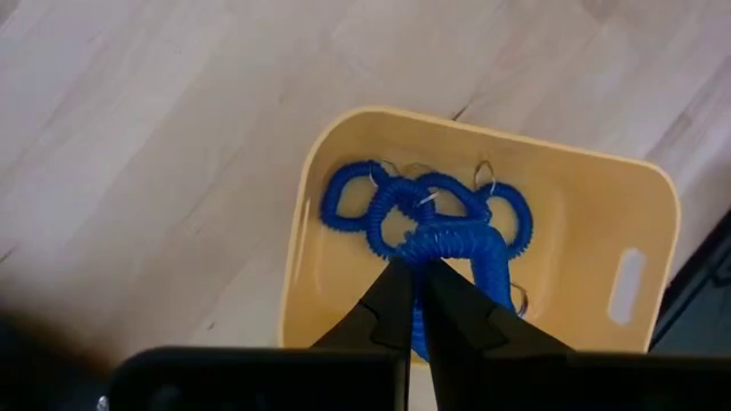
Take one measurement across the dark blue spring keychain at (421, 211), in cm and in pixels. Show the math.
Real size ≈ 14.4 cm
Edges: (333, 175), (521, 252)
Size in pixels = √((521 - 333)² + (252 - 175)²) = 203 px
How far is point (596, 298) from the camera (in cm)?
23.9
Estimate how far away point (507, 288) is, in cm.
12.0
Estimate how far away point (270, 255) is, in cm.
25.1
